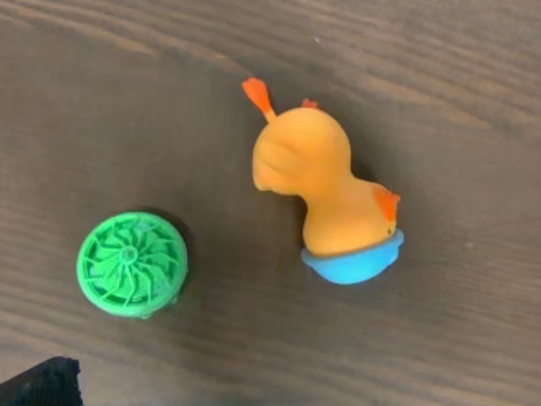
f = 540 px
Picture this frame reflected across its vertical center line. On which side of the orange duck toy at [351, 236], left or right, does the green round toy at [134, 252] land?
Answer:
right
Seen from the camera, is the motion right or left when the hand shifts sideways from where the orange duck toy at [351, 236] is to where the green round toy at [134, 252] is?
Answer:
left
